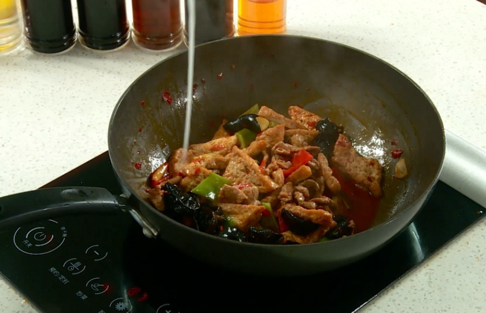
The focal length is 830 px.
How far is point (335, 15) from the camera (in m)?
1.050
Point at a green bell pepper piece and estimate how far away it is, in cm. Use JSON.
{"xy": [210, 186], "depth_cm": 75.3}
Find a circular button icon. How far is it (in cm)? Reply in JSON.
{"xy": [40, 237], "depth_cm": 71.5}
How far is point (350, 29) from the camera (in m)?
1.021
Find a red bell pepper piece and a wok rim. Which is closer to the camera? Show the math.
Red bell pepper piece: pixel (298, 162), depth ≈ 80.7 cm
Wok rim: pixel (268, 245), depth ≈ 61.8 cm
Compare the depths: 61.8 < 80.7
Answer: wok rim
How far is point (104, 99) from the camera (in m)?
0.894
